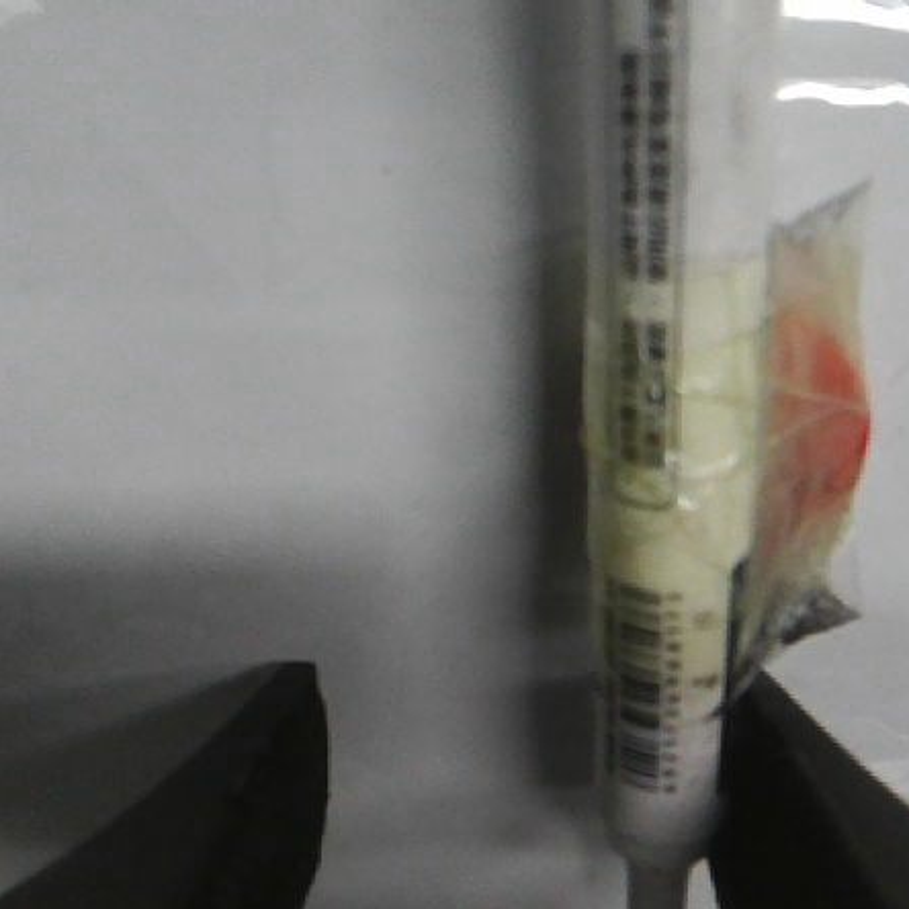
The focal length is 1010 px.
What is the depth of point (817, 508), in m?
0.104
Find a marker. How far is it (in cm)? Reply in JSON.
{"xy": [678, 224], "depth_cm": 7.9}
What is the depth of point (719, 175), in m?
0.078
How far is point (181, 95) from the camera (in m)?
0.098
